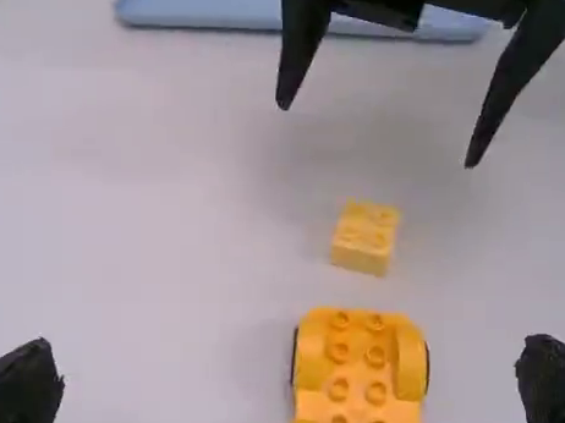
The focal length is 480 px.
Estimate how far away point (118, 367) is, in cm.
23.1
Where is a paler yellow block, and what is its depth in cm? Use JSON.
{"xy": [360, 369], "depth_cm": 20.8}
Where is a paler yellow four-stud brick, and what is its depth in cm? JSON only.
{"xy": [363, 241], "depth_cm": 26.0}
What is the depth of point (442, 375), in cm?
22.8
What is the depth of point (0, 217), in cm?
30.0
